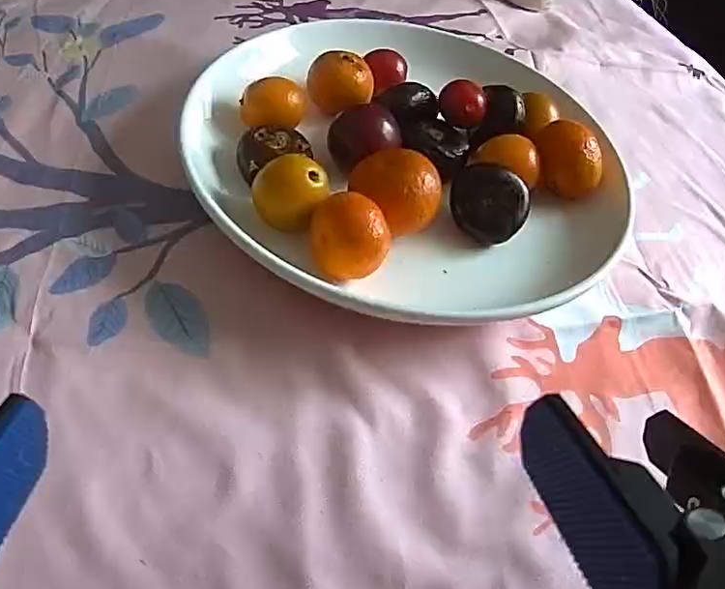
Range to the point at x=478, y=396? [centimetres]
25.6 cm.

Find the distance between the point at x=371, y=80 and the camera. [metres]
0.342 m.

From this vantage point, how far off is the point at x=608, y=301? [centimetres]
30.1 cm.

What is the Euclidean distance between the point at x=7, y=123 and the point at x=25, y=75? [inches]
2.3 in.

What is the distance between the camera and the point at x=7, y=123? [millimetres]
323 mm.

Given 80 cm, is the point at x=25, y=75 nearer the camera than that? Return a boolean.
True

